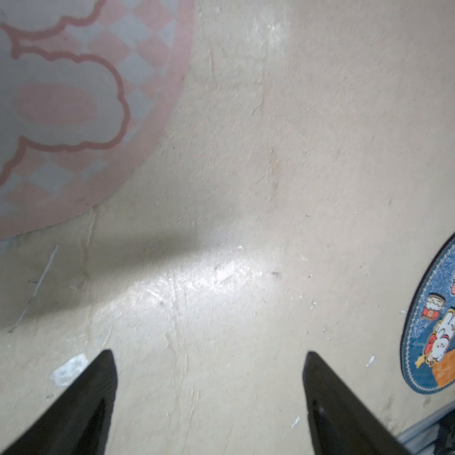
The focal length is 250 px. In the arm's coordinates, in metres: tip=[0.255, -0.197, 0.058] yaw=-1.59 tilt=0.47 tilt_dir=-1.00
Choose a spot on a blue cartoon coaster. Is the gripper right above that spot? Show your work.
Blue cartoon coaster: pixel (451, 316)
Going straight down, the gripper lands at: (187, 307)
Gap right in the image ≈ 0.261 m
Gap up in the image ≈ -0.067 m
Image right, in the arm's axes = (cos(yaw), sin(yaw)) = (cos(-1.59), sin(-1.59)) = (-0.019, -1.000)
Image up, in the arm's axes = (-sin(yaw), cos(yaw)) = (1.000, -0.019)
Move = gap right · image right + gap up · image up = 0.261 · (-0.019, -1.000) + (-0.067) · (1.000, -0.019) = (-0.072, -0.260) m
Target = tip + move = (0.255, -0.197) + (-0.072, -0.260) = (0.183, -0.457) m
Distance to move = √((-0.072)² + (-0.260)²) = 0.270 m
Lined up (within 0.02 m)? 0.270 ≥ 0.02, so no
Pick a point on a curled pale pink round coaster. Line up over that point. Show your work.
Curled pale pink round coaster: pixel (21, 98)
Going straight down, the gripper lands at: (187, 307)
Gap right in the image ≈ -0.059 m
Gap up in the image ≈ 0.090 m
Image right, in the arm's axes = (cos(yaw), sin(yaw)) = (cos(-1.59), sin(-1.59)) = (-0.019, -1.000)
Image up, in the arm's axes = (-sin(yaw), cos(yaw)) = (1.000, -0.019)
Move = gap right · image right + gap up · image up = -0.059 · (-0.019, -1.000) + 0.090 · (1.000, -0.019) = (0.091, 0.057) m
Target = tip + move = (0.255, -0.197) + (0.091, 0.057) = (0.346, -0.140) m
Distance to move = √(0.091² + 0.057²) = 0.107 m
Lined up already (within 0.02 m)? 0.107 ≥ 0.02, so no
